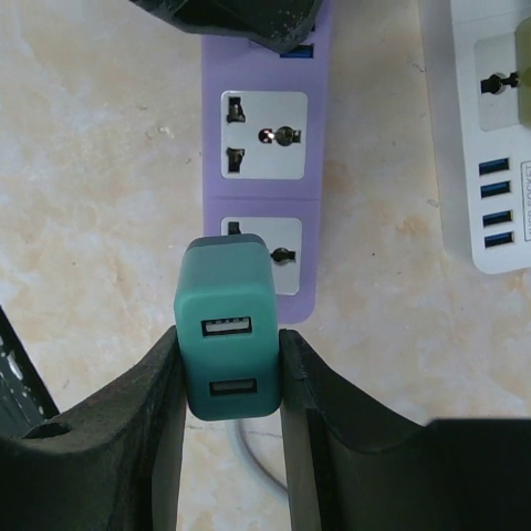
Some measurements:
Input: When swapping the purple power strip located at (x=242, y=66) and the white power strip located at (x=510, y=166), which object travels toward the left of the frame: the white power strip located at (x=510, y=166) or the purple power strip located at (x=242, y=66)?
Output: the white power strip
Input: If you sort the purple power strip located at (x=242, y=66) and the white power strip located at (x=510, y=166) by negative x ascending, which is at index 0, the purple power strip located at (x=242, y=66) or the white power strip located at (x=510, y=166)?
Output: the white power strip
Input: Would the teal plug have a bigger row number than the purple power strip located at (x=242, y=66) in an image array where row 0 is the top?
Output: yes
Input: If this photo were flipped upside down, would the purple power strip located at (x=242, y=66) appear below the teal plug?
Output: yes
